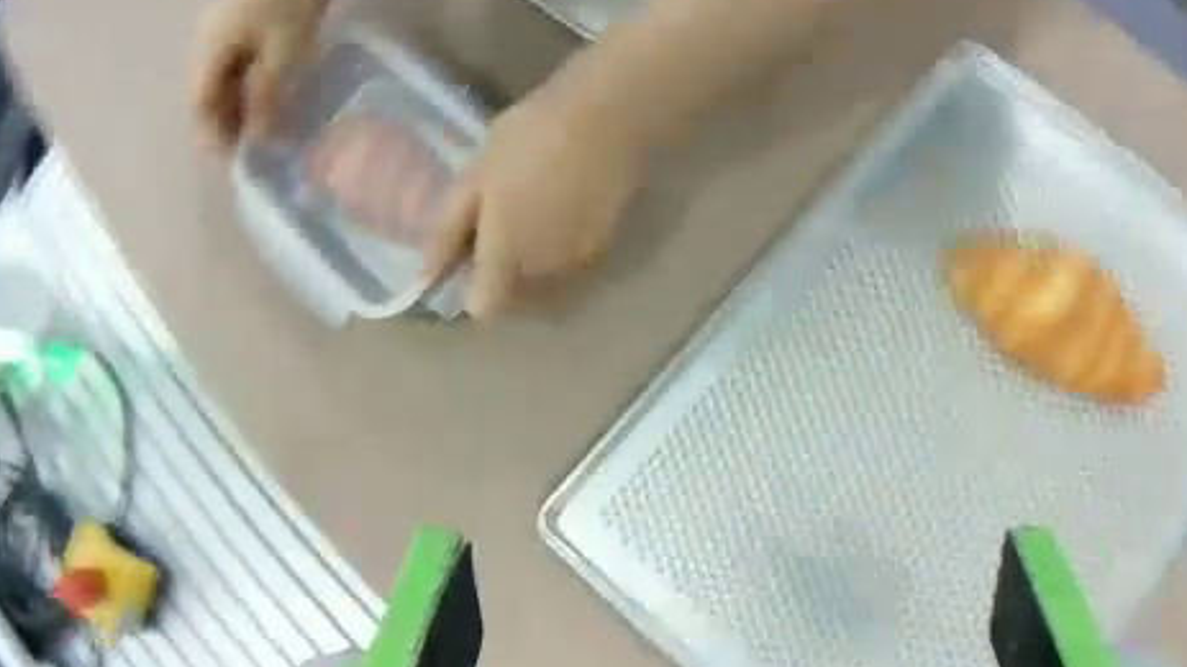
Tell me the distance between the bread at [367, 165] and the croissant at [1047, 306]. The bread at [367, 165] and the croissant at [1047, 306] sit about 41.9 cm from each other.
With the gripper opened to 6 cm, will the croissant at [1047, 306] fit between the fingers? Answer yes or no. No
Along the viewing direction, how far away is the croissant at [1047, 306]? The distance between the lens and the croissant at [1047, 306] is 48.7 cm.
